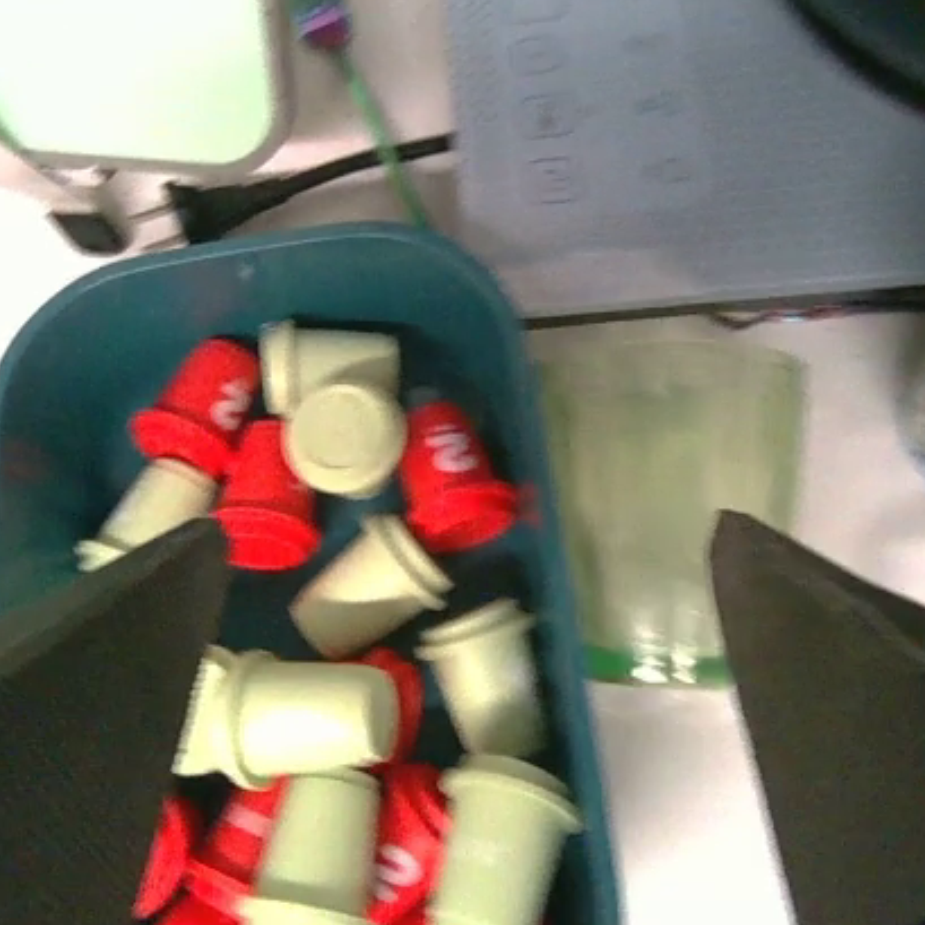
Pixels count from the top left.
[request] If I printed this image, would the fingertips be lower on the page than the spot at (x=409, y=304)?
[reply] Yes
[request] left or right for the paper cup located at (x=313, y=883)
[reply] Left
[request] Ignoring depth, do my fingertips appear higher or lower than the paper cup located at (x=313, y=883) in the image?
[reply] Higher
